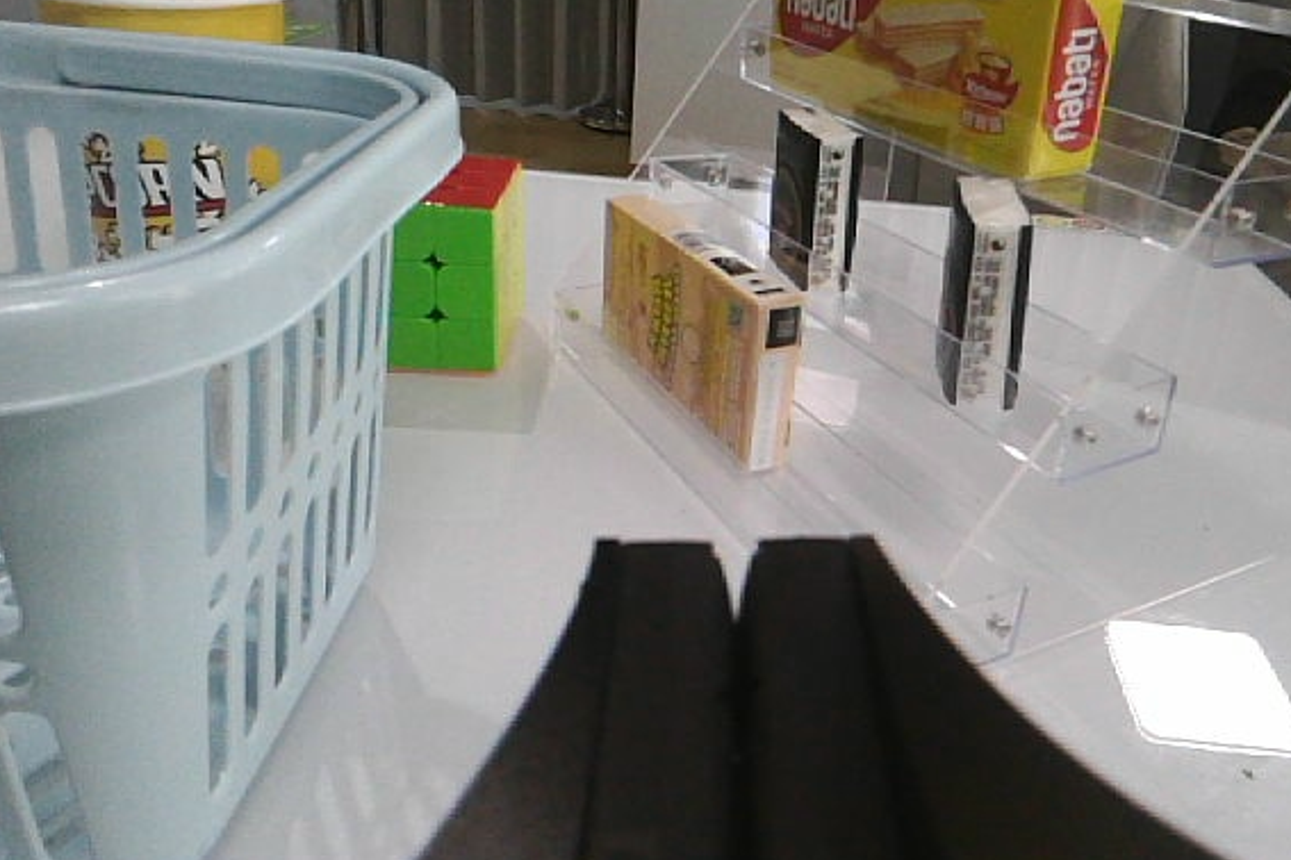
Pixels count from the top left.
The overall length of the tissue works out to 3.2 inches.
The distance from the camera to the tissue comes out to 15.7 inches.
